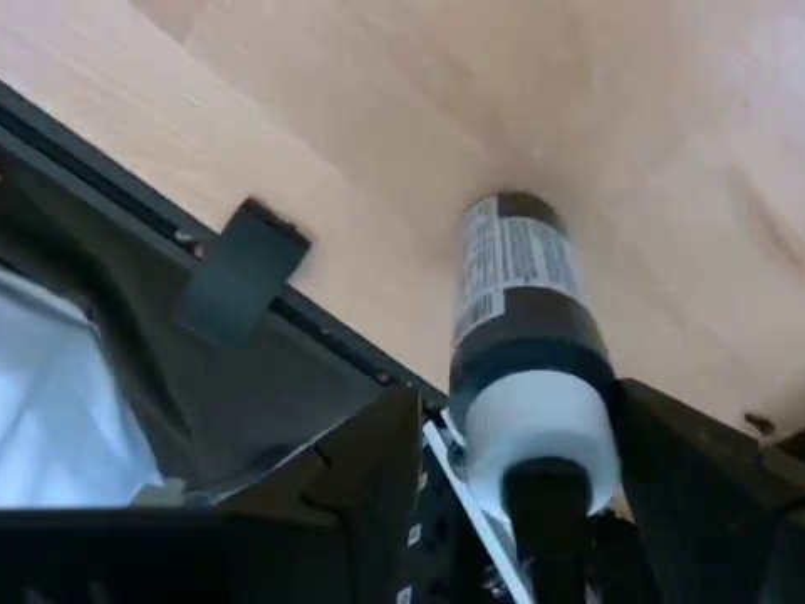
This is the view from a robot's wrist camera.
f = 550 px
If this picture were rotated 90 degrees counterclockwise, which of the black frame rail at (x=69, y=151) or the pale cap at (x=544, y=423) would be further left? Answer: the black frame rail
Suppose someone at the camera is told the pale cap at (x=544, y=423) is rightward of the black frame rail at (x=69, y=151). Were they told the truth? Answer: yes
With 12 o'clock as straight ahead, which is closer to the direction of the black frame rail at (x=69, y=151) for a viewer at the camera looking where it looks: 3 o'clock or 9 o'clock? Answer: 9 o'clock
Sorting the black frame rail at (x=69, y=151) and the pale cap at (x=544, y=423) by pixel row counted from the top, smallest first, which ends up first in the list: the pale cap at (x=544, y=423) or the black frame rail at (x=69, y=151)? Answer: the black frame rail
